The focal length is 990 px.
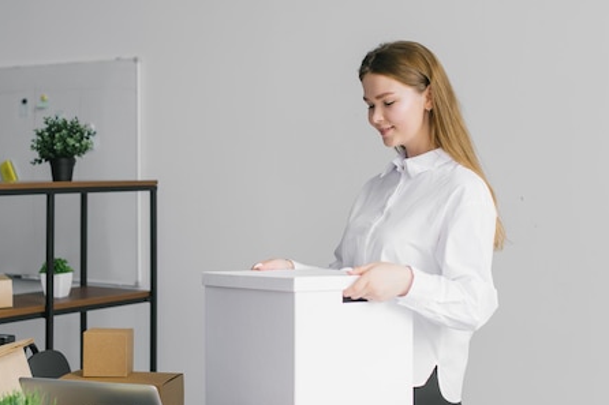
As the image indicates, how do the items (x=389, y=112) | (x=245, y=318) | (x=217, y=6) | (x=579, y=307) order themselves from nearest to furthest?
(x=245, y=318) → (x=389, y=112) → (x=579, y=307) → (x=217, y=6)

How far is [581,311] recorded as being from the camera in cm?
315

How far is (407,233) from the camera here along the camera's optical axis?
2.08 metres

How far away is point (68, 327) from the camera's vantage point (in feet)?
14.3

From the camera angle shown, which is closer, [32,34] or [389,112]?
[389,112]

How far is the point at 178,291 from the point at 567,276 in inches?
64.0

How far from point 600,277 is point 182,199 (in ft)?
5.57

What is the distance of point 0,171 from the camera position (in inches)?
177

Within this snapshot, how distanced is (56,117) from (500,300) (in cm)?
207

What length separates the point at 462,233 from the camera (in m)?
1.98

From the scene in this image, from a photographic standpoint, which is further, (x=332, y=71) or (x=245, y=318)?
(x=332, y=71)

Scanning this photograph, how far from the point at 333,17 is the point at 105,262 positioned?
1467 millimetres

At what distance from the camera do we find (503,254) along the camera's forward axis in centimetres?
327

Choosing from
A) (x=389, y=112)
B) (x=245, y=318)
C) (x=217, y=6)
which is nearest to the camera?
(x=245, y=318)

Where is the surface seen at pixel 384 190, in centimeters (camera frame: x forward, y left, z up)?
(226, -18, 3)

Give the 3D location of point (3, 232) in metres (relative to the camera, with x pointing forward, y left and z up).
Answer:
(4.45, 1.37, -0.14)

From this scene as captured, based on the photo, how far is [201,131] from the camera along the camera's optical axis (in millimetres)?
3939

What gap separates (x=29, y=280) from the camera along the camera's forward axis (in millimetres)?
4392

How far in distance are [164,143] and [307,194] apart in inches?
28.7

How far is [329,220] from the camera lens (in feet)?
11.9

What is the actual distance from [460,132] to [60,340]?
2.75 metres

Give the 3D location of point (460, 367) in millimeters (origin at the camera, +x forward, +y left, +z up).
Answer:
(2095, -332, -351)
